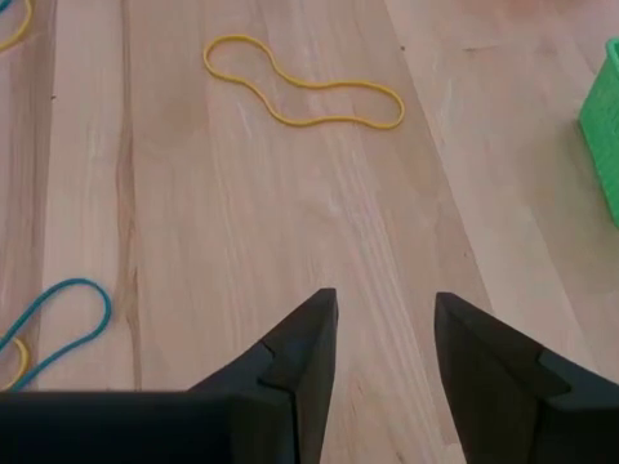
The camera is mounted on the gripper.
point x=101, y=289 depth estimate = 0.230 metres
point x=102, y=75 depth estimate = 0.288 metres
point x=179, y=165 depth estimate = 0.261 metres
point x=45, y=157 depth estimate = 0.262 metres
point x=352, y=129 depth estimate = 0.273 metres
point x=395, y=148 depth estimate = 0.267 metres
